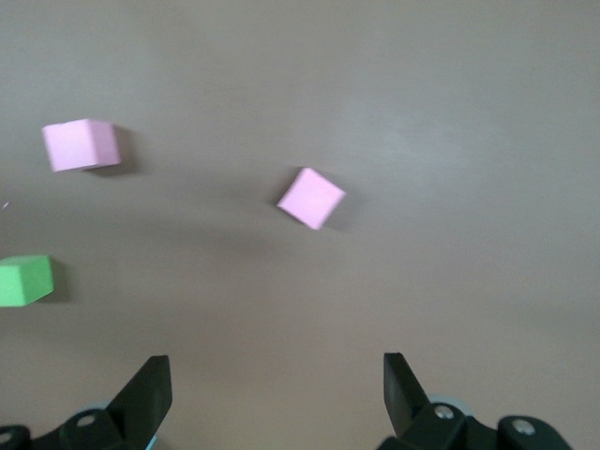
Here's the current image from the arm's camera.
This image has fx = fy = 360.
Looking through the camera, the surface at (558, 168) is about five hundred ten millimetres away.
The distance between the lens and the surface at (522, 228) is five hundred twenty-eight millimetres.
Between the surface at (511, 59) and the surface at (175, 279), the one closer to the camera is the surface at (511, 59).
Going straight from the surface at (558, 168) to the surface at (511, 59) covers one hundred sixty-six millimetres.
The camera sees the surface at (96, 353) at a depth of six hundred one millimetres.
